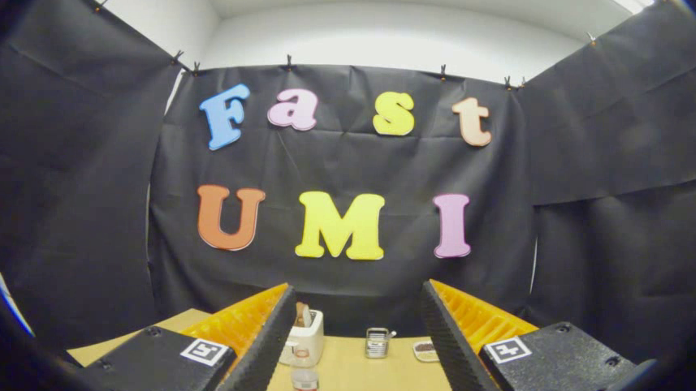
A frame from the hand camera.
is the small metal container located at x=379, y=341 closer than 40 cm to the camera no
Which is farther from the spot the photo was taken from, the white cup located at x=304, y=341 or the small dish located at x=425, y=351? small dish
Give me the range from the camera to the surface at x=253, y=225. Answer in cm. Number only. 103.9
Do you think the surface at x=562, y=243 or the surface at x=149, y=216 is closer to the camera? surface at x=562, y=243
I need to know which of the surface at x=165, y=176 and the surface at x=380, y=379 is farther from the camera. surface at x=165, y=176
What's the depth to the surface at x=408, y=159 in cm? Number only. 109.9
Estimate the distance that separates the white cup located at x=304, y=341 and the small dish located at x=425, y=351. Answer in cm. Number only. 41.8
